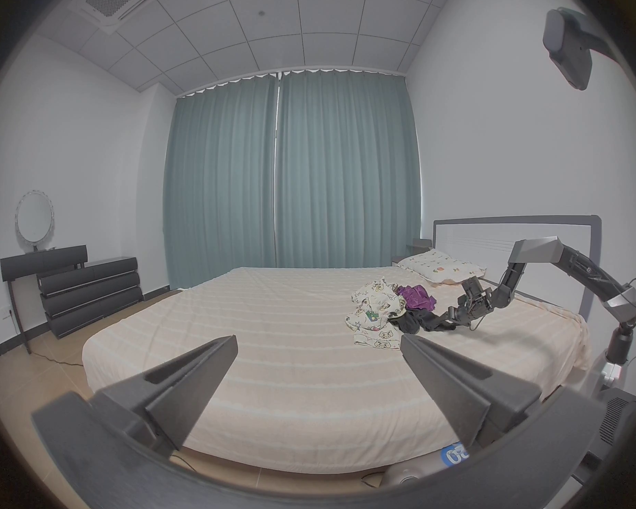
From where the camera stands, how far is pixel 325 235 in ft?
6.431

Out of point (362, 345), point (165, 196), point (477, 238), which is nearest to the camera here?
point (362, 345)

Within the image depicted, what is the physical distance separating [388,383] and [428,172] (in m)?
2.070

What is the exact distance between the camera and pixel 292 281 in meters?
1.238

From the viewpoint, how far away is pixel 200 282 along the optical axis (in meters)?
2.085

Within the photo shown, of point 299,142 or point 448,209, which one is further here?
point 299,142

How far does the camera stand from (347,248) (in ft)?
6.481

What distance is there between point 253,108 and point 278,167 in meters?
0.901

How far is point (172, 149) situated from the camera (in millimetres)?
1818

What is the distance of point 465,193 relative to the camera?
3.779 ft

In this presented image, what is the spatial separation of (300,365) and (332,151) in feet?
6.627

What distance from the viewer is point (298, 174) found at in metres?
1.871

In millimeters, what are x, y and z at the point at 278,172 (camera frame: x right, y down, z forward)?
(-442, -916, 1870)

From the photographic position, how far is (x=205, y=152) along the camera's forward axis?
1.835m

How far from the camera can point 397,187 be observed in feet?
6.167

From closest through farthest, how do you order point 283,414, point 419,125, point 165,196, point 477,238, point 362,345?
1. point 283,414
2. point 362,345
3. point 477,238
4. point 419,125
5. point 165,196

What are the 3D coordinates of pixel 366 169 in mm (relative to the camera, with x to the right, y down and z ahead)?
(552, -950, 1851)

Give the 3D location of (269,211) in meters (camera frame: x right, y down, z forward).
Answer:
(-0.541, -0.482, 1.931)

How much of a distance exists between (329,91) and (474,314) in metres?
2.561

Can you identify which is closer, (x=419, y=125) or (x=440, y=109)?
(x=440, y=109)

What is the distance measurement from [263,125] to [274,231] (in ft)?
4.258

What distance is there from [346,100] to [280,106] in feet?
2.646

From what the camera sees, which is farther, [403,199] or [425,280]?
[403,199]
